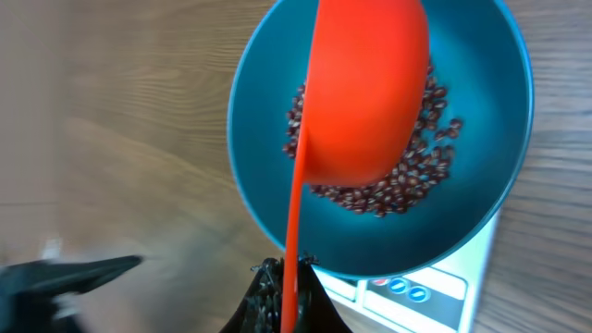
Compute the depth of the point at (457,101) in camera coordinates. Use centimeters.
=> About 17.7 centimeters
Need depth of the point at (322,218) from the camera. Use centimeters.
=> About 21.1 centimeters
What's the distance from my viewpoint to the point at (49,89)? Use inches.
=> About 26.8 inches
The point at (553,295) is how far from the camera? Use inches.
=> About 7.2 inches
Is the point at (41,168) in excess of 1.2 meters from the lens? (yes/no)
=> No
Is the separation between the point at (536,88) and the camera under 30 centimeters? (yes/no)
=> Yes
